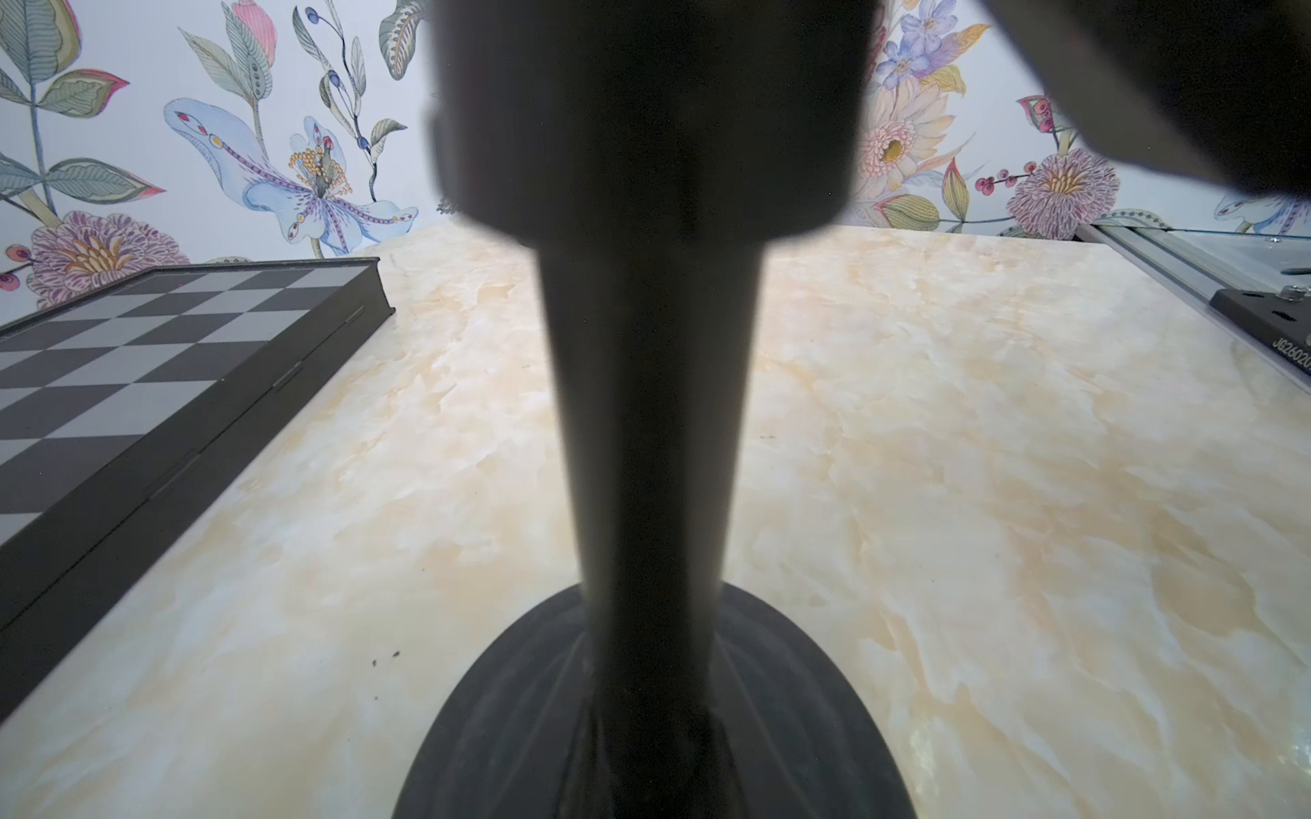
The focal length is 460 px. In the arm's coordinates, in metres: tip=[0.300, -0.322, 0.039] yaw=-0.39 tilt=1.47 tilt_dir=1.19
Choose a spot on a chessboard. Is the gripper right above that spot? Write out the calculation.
Chessboard: pixel (152, 379)
Spot straight below the gripper: (653, 757)
Gap right in the image: about -0.213 m
Gap up in the image: about 0.115 m
Image right, in the arm's axes = (cos(yaw), sin(yaw)) = (cos(-0.39), sin(-0.39)) = (0.925, -0.380)
Image up, in the arm's axes = (-sin(yaw), cos(yaw)) = (0.380, 0.925)
Move = gap right * image right + gap up * image up = -0.213 * (0.925, -0.380) + 0.115 * (0.380, 0.925) = (-0.153, 0.187) m
New position = tip + move = (0.300, -0.322) + (-0.153, 0.187) = (0.147, -0.135) m
Length of the move = sqrt((-0.153)^2 + 0.187^2) = 0.242 m
Lined up (within 0.02 m)? 0.242 >= 0.02, so no
